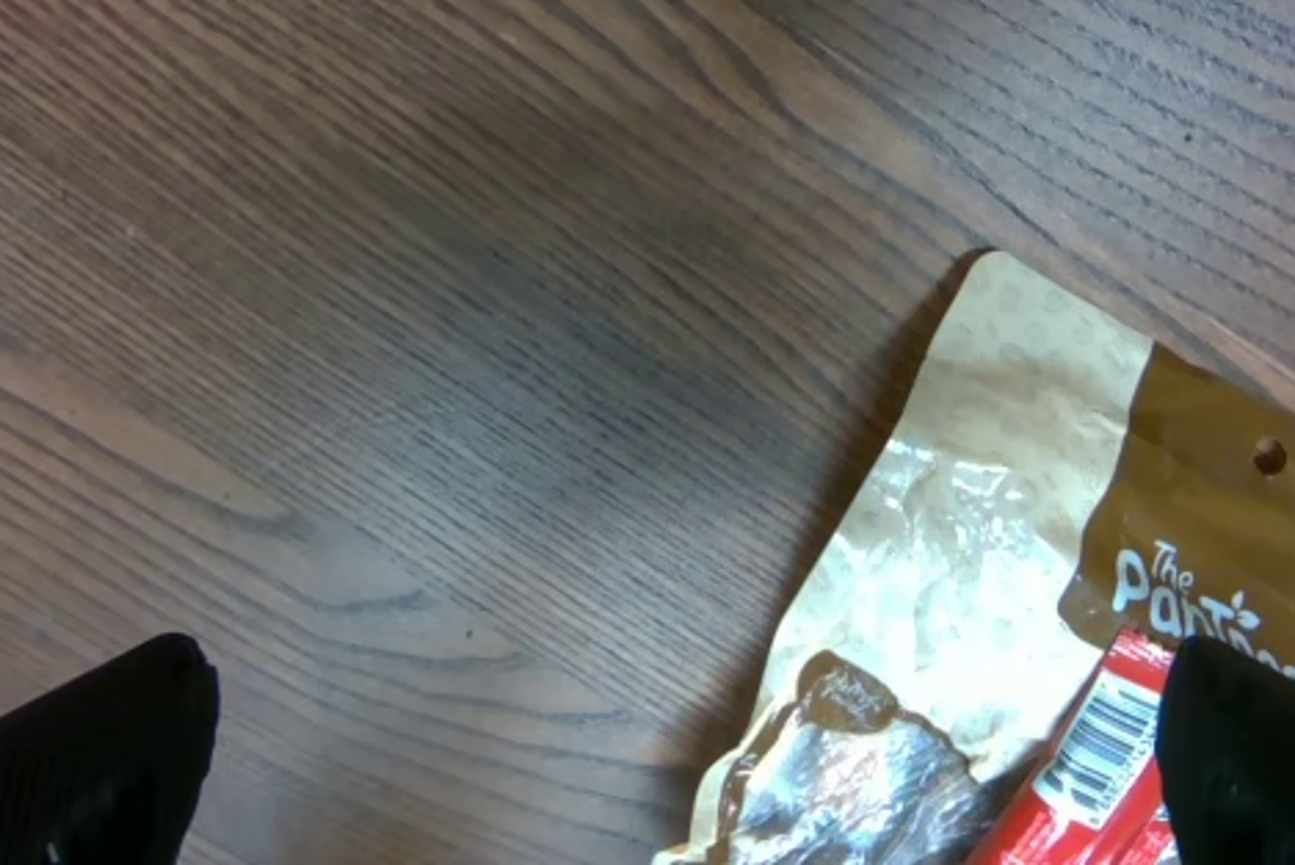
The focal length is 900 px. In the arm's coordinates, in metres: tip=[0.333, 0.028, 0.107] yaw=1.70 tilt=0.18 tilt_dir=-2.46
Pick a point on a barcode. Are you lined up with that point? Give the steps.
Barcode: at (1086, 766)
Where the gripper would land: (720, 370)
Gap right in the picture ≈ 0.080 m
Gap up in the picture ≈ -0.071 m
Picture right, in the arm's axes = (cos(yaw), sin(yaw)) = (cos(1.70), sin(1.70)) = (-0.129, 0.992)
Picture up, in the arm's axes = (-sin(yaw), cos(yaw)) = (-0.992, -0.129)
Move = gap right * picture right + gap up * picture up = 0.080 * (-0.129, 0.992) + (-0.071) * (-0.992, -0.129) = (0.060, 0.089) m
Target = tip + move = (0.333, 0.028) + (0.060, 0.089) = (0.393, 0.117) m
Distance to move = sqrt(0.060^2 + 0.089^2) = 0.107 m
Lined up (within 0.02 m)? 0.107 >= 0.02, so no
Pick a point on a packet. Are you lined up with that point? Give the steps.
Packet: at (1097, 496)
Where the gripper would land: (720, 370)
Gap right in the picture ≈ 0.079 m
Gap up in the picture ≈ -0.018 m
Picture right, in the arm's axes = (cos(yaw), sin(yaw)) = (cos(1.70), sin(1.70)) = (-0.129, 0.992)
Picture up, in the arm's axes = (-sin(yaw), cos(yaw)) = (-0.992, -0.129)
Move = gap right * picture right + gap up * picture up = 0.079 * (-0.129, 0.992) + (-0.018) * (-0.992, -0.129) = (0.008, 0.081) m
Target = tip + move = (0.333, 0.028) + (0.008, 0.081) = (0.341, 0.109) m
Distance to move = sqrt(0.008^2 + 0.081^2) = 0.081 m
Lined up (within 0.02 m)? 0.081 >= 0.02, so no
